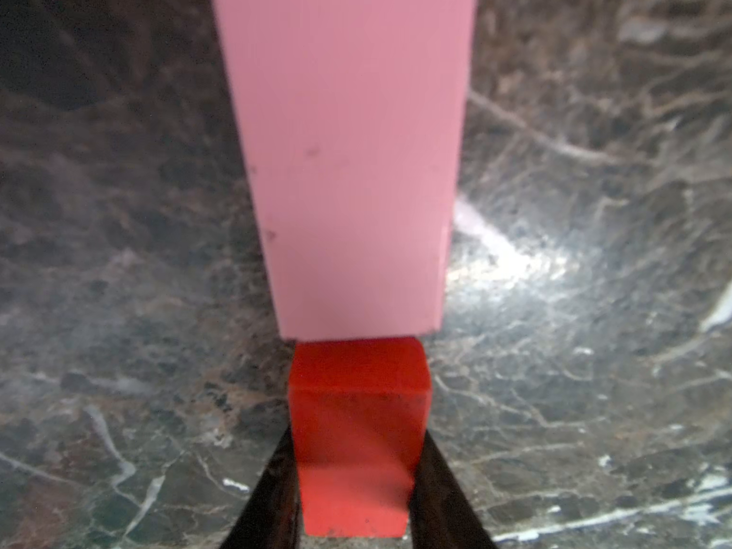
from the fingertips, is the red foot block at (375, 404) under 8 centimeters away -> yes
